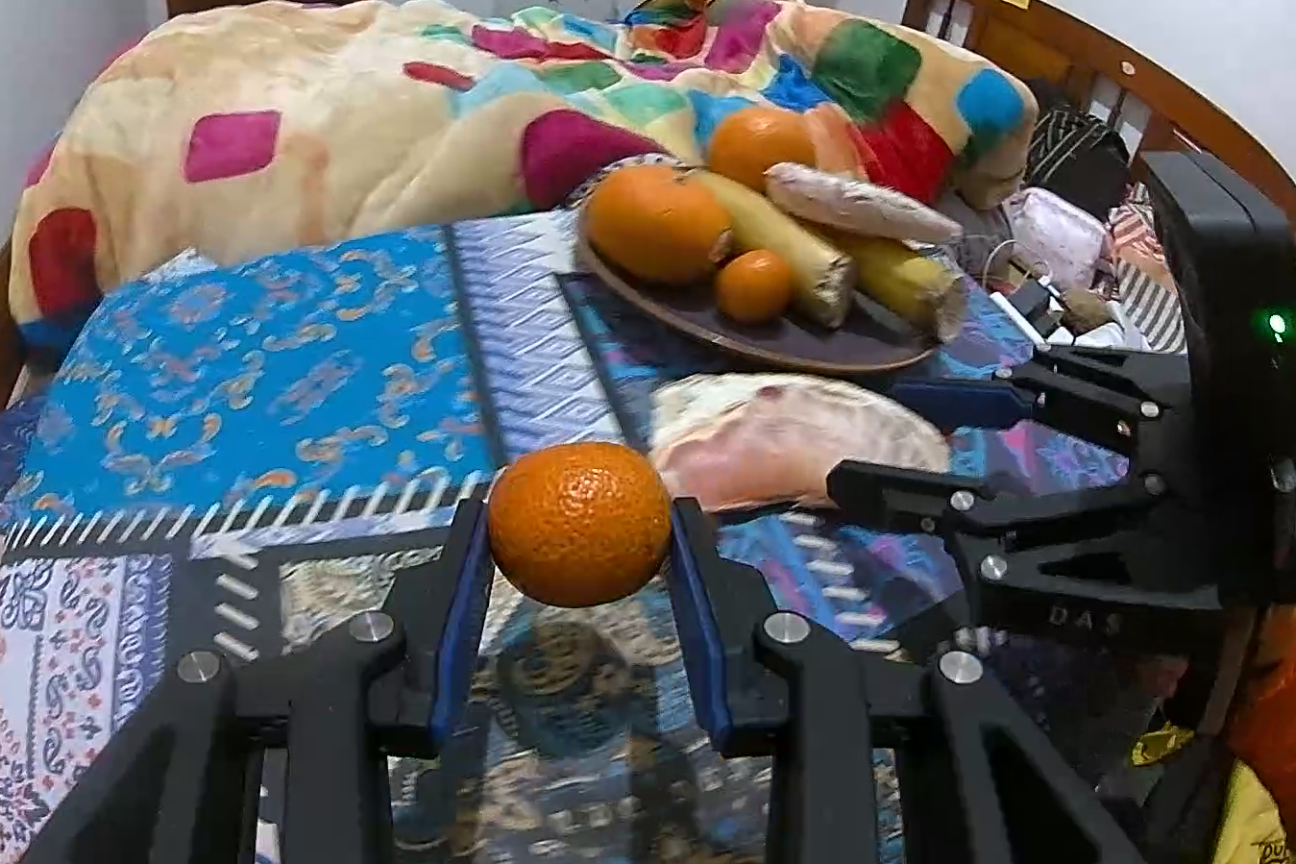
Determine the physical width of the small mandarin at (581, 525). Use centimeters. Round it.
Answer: about 4 cm
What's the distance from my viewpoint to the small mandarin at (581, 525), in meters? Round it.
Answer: about 0.10 m
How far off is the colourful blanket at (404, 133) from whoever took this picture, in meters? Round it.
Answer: about 0.48 m
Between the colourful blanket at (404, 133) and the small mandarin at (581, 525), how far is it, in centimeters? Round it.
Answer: about 47 cm
